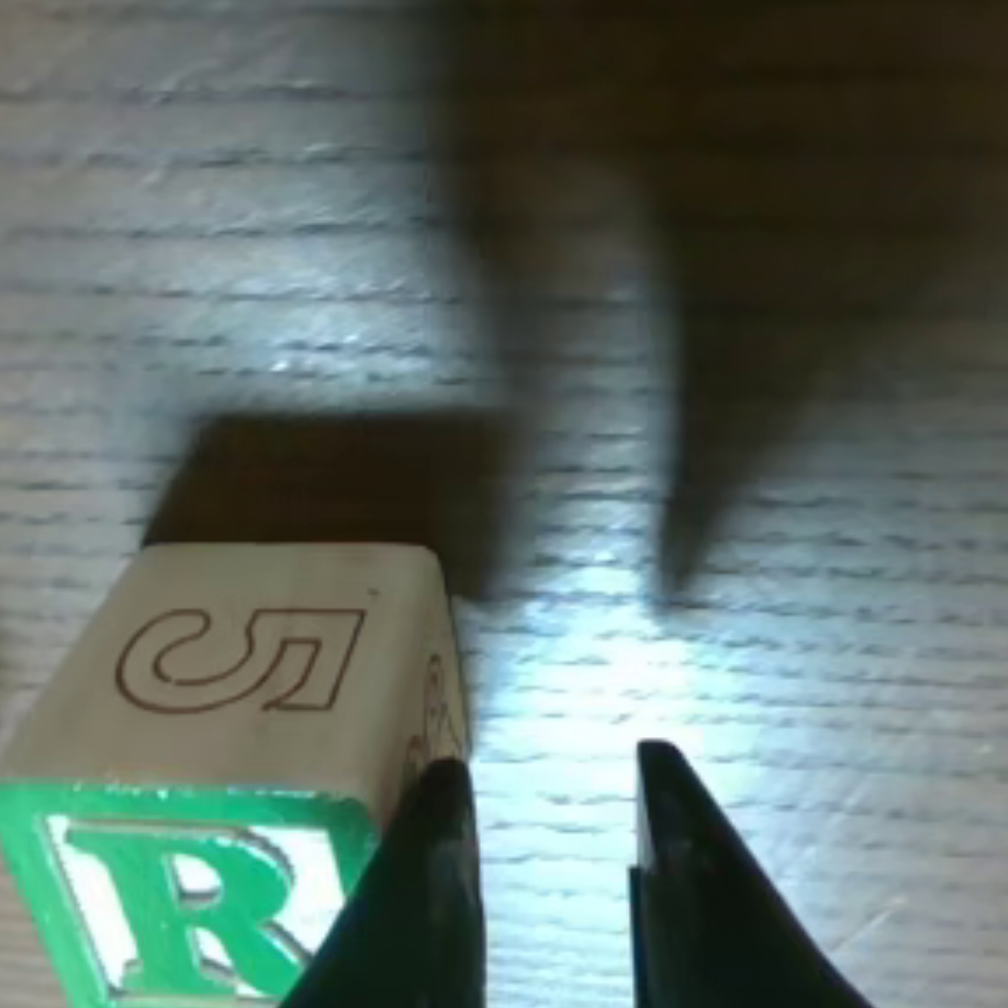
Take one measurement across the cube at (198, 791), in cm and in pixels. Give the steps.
Physical size ≈ 4.6 cm
Endpoints: (60, 979), (381, 546)
Size in the image = √((381 − 60)² + (979 − 546)²) = 539 px
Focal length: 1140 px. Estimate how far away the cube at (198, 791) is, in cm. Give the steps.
Distance = focal length × physical size / size in the image = 1140 × 4.6 / 539 = 9.7 cm
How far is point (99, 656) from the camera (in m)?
0.097
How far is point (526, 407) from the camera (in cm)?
9.6
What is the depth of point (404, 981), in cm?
6.2
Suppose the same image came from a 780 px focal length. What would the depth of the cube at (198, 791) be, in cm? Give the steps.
Distance = focal length × physical size / size in the image = 780 × 4.6 / 539 = 6.7 cm
